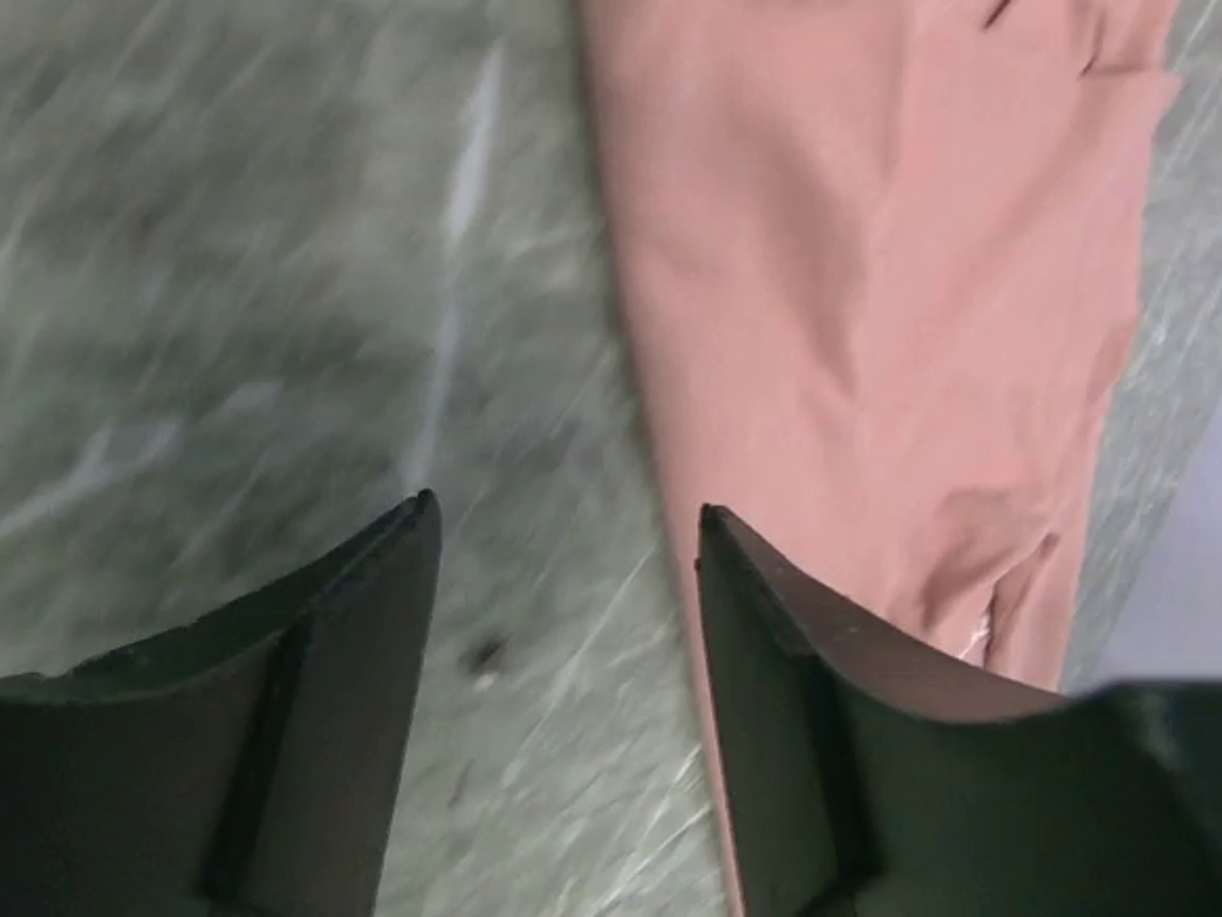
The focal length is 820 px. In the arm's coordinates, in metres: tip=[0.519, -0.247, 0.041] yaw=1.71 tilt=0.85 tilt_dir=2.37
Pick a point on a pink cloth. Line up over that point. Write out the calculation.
Pink cloth: at (878, 124)
Spot straight below the gripper: (495, 476)
Error right in the image ≈ 0.099 m
Error up in the image ≈ 0.065 m
Image right, in the arm's axes = (cos(yaw), sin(yaw)) = (cos(1.71), sin(1.71)) = (-0.139, 0.990)
Image up, in the arm's axes = (-sin(yaw), cos(yaw)) = (-0.990, -0.139)
Move = error right × image right + error up × image up = 0.099 × (-0.139, 0.990) + 0.065 × (-0.990, -0.139) = (-0.078, 0.089) m
Goal = tip + move = (0.519, -0.247) + (-0.078, 0.089) = (0.441, -0.158) m
Distance to move = √((-0.078)² + 0.089²) = 0.118 m
Lined up before moving (within 0.02 m)? 0.118 ≥ 0.02, so no
